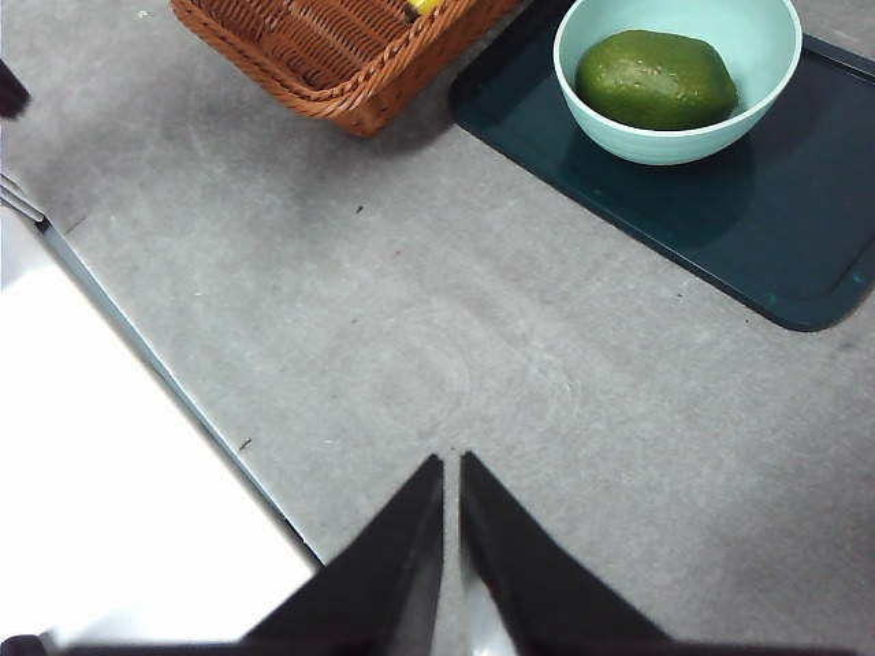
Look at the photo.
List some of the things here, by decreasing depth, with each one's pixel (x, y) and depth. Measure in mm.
- brown wicker basket: [354, 64]; 426 mm
- dark tray: [781, 220]; 325 mm
- light teal bowl: [759, 41]; 322 mm
- green avocado: [637, 78]; 320 mm

